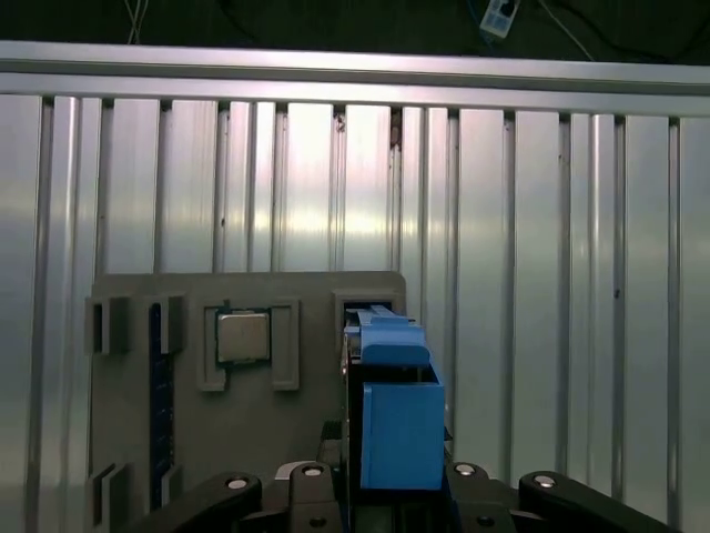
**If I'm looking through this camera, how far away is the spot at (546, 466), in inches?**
11.9 in

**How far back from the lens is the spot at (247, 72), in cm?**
30.6 cm

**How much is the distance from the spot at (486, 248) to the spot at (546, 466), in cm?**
15.7 cm

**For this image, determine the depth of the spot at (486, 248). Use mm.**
307 mm

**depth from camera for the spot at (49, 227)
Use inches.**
11.8 in

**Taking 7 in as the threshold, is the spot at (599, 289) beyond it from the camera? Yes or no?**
yes

